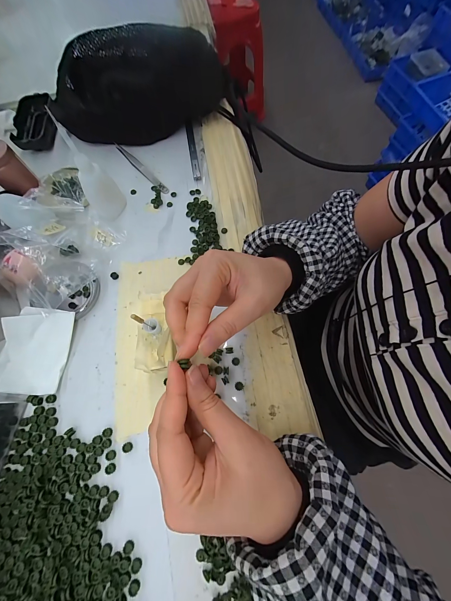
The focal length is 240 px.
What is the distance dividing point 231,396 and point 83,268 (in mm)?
238

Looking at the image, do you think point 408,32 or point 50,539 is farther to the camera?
point 408,32

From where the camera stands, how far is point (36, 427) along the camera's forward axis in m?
0.239

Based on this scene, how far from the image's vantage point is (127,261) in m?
0.303

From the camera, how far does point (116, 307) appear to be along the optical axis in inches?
11.22

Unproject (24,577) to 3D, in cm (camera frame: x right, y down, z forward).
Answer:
(-16.8, 23.2, 19.8)

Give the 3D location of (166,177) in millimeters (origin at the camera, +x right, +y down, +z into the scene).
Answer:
(-87, -182, 349)

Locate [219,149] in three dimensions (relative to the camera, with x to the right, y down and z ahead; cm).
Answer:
(-0.9, -23.1, 36.1)

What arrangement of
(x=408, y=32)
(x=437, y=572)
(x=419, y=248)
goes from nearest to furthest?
(x=419, y=248) → (x=437, y=572) → (x=408, y=32)

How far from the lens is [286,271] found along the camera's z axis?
0.222 m

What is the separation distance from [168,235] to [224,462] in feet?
0.875

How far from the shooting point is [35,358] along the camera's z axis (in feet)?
0.840

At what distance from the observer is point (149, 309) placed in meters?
0.247

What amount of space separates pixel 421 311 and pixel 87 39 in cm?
51.5

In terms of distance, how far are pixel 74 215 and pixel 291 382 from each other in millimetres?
352

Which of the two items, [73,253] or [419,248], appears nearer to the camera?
[419,248]

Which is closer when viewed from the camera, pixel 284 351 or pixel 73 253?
pixel 284 351

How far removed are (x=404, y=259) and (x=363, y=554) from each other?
0.221 m

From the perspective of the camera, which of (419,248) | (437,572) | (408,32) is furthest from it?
(408,32)

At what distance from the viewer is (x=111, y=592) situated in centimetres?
19.3

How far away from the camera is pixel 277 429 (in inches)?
9.22

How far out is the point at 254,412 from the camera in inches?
9.48

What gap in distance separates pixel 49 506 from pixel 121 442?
0.074 metres
